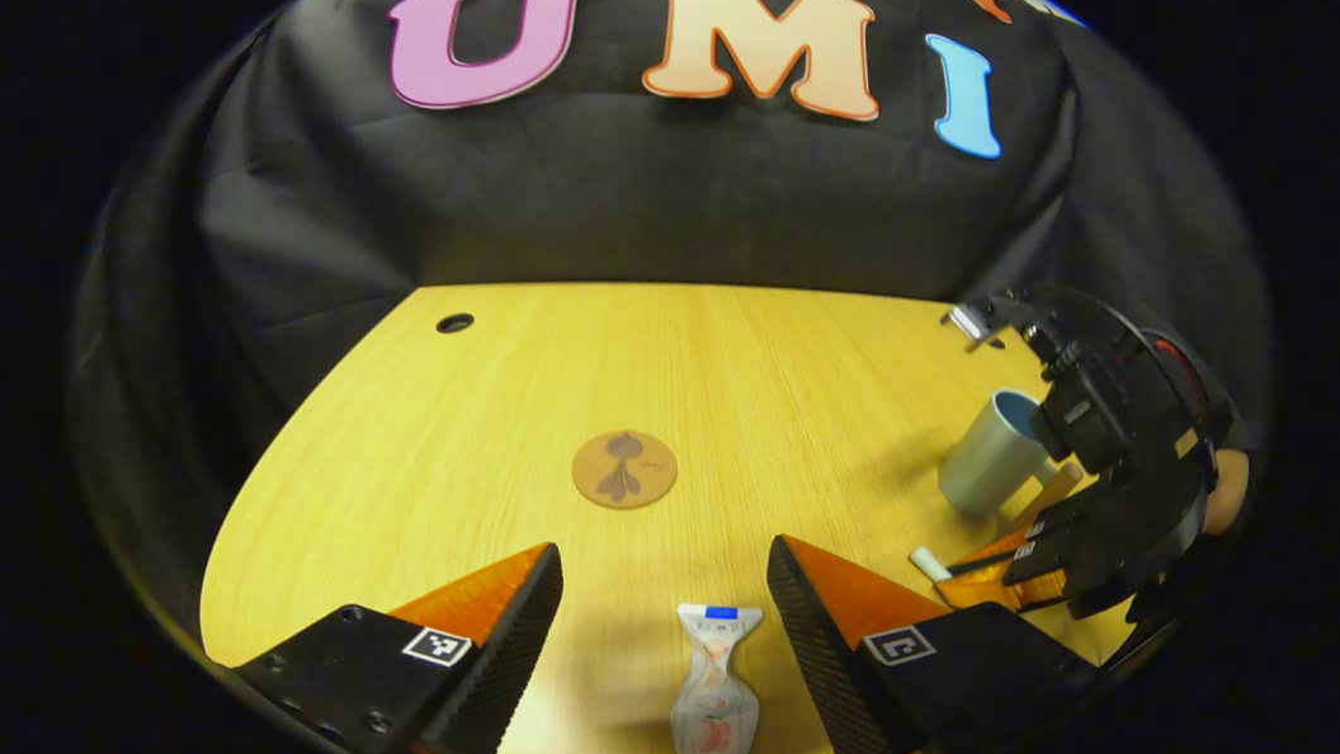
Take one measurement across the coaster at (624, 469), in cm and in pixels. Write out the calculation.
Real size ≈ 8.3 cm
Edges: (572, 470), (676, 470)
Apparent size = 676 − 572 = 104 px
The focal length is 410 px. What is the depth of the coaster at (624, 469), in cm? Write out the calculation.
Distance from the camera = focal length × real size ÷ apparent size = 410 × 8.3 ÷ 104 = 32.7 cm
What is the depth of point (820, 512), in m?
0.285
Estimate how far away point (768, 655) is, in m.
0.188
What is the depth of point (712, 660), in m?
0.184
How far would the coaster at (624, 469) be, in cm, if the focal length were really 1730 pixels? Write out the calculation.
Distance from the camera = focal length × real size ÷ apparent size = 1730 × 8.3 ÷ 104 = 138.1 cm
